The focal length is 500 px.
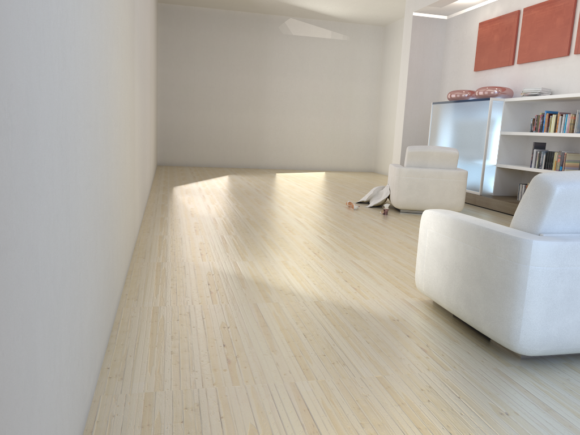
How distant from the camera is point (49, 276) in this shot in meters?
1.11

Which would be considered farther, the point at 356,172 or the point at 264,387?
the point at 356,172

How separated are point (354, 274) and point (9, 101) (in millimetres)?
2882

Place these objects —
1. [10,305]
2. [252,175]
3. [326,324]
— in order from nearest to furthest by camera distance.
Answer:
1. [10,305]
2. [326,324]
3. [252,175]

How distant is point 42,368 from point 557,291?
1.95 metres

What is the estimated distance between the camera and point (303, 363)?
2.11m

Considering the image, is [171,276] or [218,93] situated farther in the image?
[218,93]

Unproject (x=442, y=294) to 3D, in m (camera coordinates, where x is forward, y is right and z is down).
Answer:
(2.68, 0.81, 0.41)

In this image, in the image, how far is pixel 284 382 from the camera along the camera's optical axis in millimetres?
1950

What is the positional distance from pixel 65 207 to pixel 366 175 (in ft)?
35.3

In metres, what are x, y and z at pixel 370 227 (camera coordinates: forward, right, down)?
(5.28, 0.85, 0.10)

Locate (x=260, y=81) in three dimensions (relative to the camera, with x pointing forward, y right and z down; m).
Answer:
(11.90, -0.69, -3.21)

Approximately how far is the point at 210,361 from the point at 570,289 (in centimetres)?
154

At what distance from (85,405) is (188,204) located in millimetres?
4670

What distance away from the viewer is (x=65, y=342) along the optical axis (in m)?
1.29

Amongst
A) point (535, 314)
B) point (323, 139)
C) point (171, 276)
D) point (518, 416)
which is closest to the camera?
point (518, 416)

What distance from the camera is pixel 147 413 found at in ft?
5.56

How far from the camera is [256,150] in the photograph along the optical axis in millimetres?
12162

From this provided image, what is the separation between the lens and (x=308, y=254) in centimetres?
401

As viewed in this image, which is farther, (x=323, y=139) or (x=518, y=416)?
(x=323, y=139)

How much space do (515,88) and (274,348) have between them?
22.6 feet

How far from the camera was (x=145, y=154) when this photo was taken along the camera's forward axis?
5.59 metres

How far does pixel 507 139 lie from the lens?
23.9 ft
